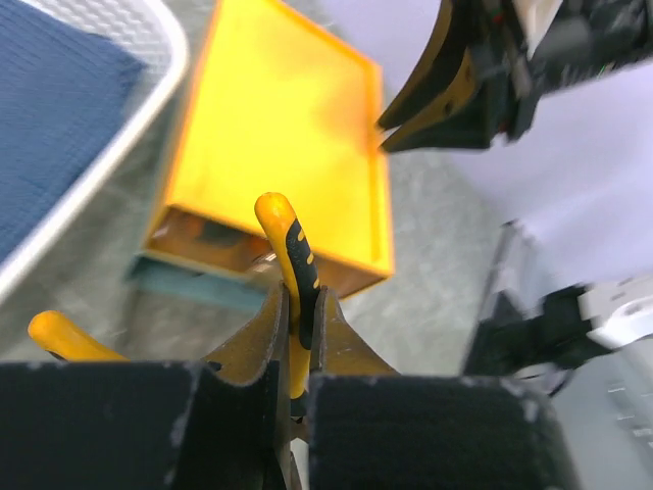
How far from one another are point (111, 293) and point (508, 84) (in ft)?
1.04

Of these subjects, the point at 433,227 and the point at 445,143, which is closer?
the point at 445,143

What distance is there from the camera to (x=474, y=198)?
72.0 centimetres

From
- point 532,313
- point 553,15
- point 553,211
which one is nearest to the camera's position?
point 553,15

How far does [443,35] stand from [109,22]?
30.2cm

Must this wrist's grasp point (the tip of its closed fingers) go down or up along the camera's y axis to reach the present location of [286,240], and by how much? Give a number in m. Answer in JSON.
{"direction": "up", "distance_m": 0.020}

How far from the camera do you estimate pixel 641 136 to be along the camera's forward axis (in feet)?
1.95

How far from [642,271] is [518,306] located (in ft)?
0.90

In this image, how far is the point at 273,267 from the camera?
0.27 metres

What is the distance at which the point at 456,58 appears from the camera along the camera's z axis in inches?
9.94

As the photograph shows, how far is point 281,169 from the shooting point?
272 mm

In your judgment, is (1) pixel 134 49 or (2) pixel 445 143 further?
(1) pixel 134 49

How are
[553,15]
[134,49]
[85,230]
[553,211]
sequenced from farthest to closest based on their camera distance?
[553,211], [134,49], [85,230], [553,15]

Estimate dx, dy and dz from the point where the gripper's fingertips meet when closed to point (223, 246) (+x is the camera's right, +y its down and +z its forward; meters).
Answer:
(-0.062, -0.018, 0.121)

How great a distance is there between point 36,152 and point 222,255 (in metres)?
0.15

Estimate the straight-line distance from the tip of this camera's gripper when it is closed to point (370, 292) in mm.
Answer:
339

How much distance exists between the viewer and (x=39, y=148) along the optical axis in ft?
0.92

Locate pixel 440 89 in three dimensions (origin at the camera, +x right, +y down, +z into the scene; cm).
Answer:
(8.0, -11.0, 27.5)

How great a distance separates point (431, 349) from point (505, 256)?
29.0 cm

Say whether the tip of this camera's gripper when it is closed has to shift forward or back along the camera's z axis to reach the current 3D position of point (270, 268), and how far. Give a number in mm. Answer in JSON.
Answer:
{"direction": "forward", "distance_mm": 121}

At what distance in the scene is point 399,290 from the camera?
51.0 cm

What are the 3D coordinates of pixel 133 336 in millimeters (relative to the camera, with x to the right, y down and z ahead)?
(-152, 70, 314)

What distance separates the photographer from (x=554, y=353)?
48.3 centimetres

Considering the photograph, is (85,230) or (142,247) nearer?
(142,247)

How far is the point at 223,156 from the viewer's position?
248 mm

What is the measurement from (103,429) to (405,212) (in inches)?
22.52

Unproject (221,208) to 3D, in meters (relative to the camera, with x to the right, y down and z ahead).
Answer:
(-0.060, -0.022, 0.231)
